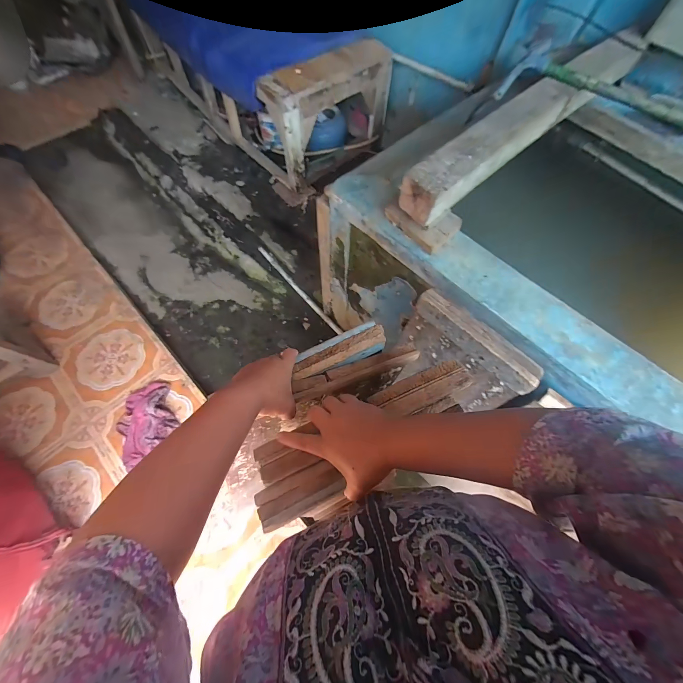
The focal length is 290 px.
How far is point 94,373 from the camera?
125.7 centimetres

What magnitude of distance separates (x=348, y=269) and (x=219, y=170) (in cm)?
129.5

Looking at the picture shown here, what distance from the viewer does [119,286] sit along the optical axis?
5.014 feet

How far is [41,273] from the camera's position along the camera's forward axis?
5.103 ft

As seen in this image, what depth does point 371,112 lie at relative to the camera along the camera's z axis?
5.283 ft

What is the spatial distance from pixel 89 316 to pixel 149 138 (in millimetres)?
1294

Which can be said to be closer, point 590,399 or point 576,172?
point 590,399

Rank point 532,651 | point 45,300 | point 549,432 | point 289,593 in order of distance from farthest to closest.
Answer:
point 45,300, point 549,432, point 289,593, point 532,651

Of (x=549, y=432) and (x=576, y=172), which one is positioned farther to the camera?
(x=576, y=172)

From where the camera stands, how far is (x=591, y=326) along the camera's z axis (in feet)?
1.936

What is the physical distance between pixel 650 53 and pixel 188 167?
2.085m

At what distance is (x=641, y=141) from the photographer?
2.621 ft

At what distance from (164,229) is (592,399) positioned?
6.964ft

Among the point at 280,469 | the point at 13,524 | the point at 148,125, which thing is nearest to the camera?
the point at 280,469

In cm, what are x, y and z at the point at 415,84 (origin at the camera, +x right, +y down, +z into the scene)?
(39.8, -138.9, 156.8)

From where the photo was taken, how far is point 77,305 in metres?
1.449

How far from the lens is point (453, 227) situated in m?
0.661

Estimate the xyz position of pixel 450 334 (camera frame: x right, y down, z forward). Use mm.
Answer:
(259, -15, 687)

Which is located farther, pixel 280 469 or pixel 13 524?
pixel 13 524

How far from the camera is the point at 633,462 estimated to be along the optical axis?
0.665 feet

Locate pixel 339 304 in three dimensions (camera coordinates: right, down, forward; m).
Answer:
(-0.009, -0.162, 1.269)

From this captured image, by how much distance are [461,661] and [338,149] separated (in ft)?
6.559

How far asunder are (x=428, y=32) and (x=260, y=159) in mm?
1015
